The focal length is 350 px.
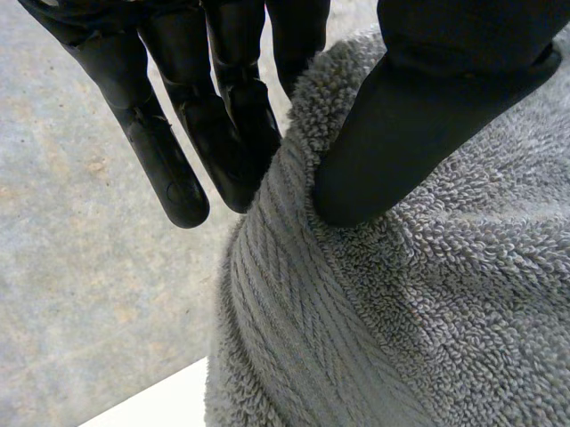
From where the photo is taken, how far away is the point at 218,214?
0.686 meters

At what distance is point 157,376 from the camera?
654 millimetres

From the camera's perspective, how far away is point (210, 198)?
67.7 cm

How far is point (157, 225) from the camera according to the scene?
25.36 inches

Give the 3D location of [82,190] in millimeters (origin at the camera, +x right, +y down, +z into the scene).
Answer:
(-349, -44, 597)

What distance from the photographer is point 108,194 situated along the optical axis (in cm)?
61.2

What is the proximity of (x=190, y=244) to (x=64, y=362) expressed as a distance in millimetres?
290

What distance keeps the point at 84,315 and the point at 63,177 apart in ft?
0.790

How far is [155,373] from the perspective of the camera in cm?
65.3

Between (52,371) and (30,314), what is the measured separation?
10.6cm

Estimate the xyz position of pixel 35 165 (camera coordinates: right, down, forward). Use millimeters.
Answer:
(-413, -85, 570)

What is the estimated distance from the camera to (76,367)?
1.981ft

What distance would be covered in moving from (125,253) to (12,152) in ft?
0.777

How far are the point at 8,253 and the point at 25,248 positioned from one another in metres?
0.024

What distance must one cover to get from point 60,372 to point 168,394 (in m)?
0.189

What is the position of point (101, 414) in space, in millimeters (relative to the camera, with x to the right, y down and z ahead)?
(-327, 352, 616)

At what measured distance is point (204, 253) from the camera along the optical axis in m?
0.678

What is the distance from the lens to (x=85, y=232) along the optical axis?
0.601 meters
